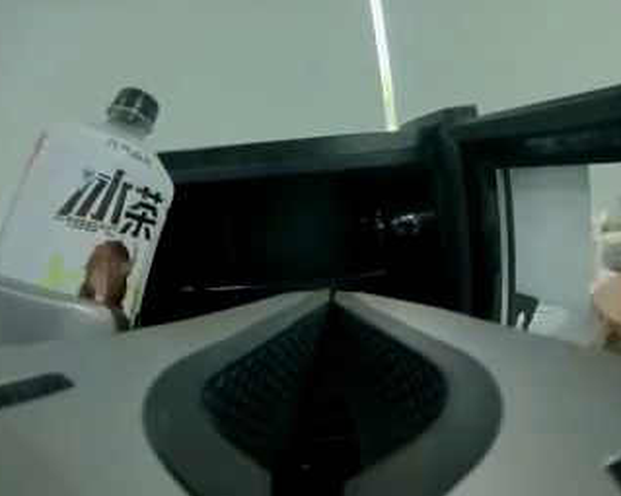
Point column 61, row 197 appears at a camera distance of 10.8 centimetres.
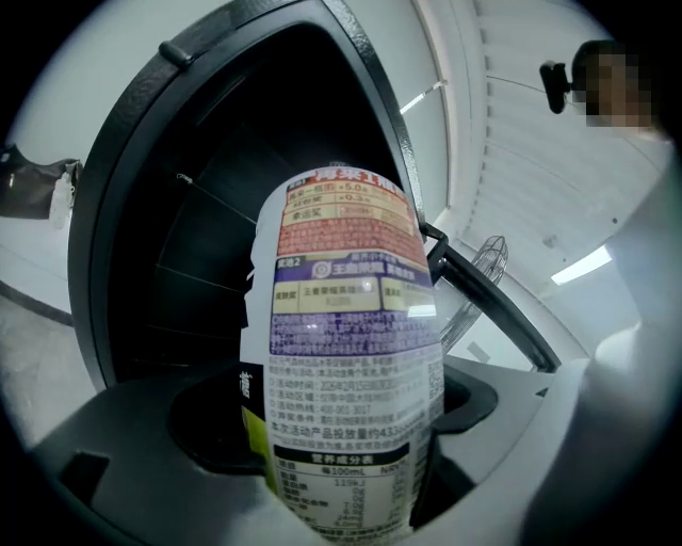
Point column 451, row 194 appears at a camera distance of 194.5 centimetres.
